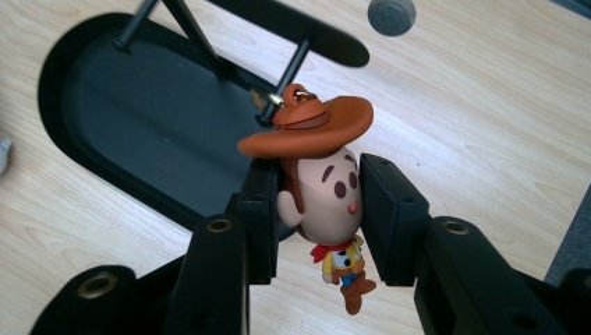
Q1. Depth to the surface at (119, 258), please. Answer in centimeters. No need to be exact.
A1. approximately 30 centimeters

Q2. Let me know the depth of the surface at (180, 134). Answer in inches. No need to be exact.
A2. approximately 12 inches

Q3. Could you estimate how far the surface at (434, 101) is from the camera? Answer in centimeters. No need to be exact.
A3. approximately 31 centimeters

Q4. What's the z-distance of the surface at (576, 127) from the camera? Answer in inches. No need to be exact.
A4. approximately 12 inches

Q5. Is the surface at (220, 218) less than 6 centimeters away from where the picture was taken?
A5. no

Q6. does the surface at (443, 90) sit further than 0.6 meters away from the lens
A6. no

